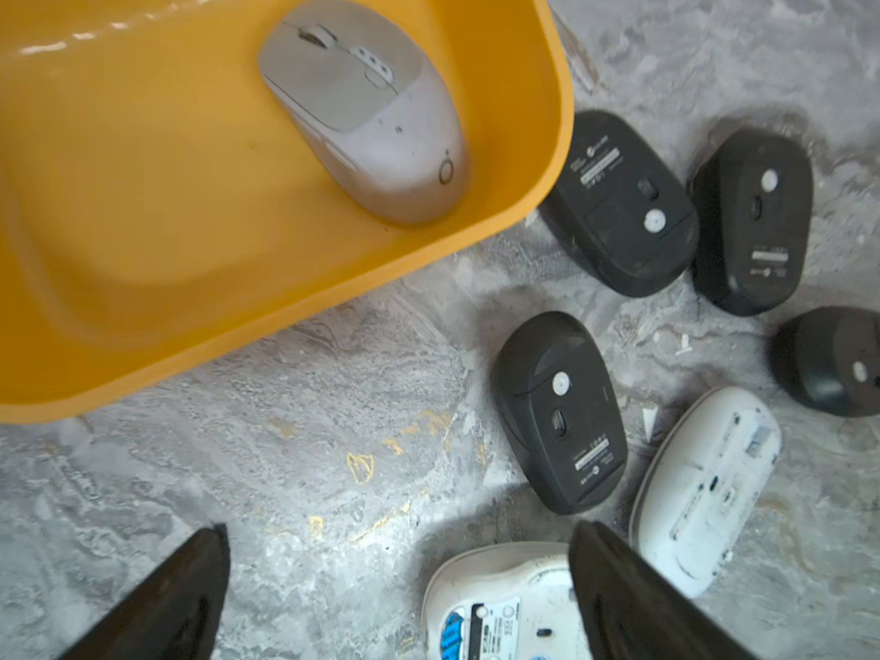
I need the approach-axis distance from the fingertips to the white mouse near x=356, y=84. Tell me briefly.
Approx. 12.0 cm.
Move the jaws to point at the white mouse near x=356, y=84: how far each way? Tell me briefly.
It needs 1.7 cm to the left and 9.2 cm up.
